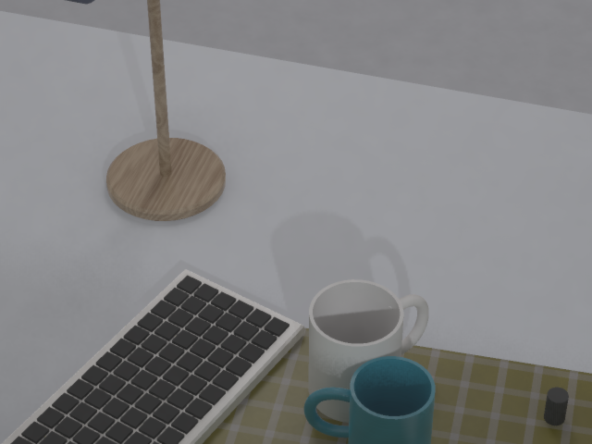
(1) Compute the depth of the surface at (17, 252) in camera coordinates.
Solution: Seen from the camera, the surface at (17, 252) lies at a depth of 149 cm.
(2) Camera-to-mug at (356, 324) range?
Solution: The image puts the mug at (356, 324) at a depth of 136 cm.
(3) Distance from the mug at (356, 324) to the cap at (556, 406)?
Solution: Taking depth into account, the cap at (556, 406) and the mug at (356, 324) are 18 cm apart.
